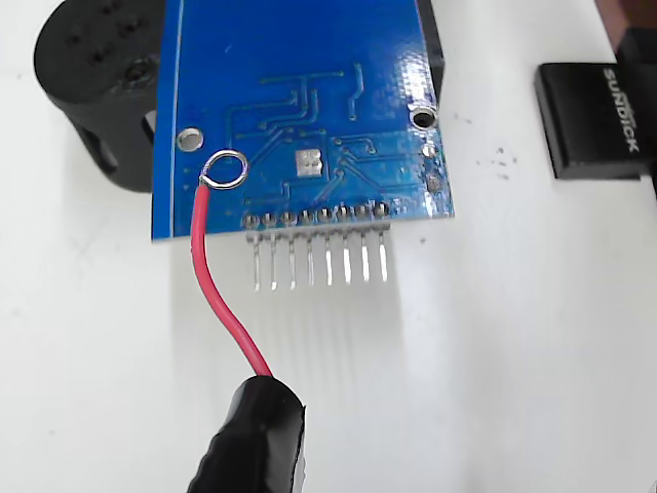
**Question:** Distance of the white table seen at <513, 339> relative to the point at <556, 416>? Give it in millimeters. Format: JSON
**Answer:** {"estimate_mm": 36}

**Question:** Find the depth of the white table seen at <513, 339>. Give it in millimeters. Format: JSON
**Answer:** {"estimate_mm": 268}

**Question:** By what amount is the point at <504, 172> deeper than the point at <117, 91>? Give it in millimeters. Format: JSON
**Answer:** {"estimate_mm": 64}

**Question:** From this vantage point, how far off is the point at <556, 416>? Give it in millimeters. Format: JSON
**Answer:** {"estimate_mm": 257}

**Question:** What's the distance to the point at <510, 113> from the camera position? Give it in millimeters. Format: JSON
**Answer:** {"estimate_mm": 302}

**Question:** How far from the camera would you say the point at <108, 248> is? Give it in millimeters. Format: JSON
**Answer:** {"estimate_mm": 289}

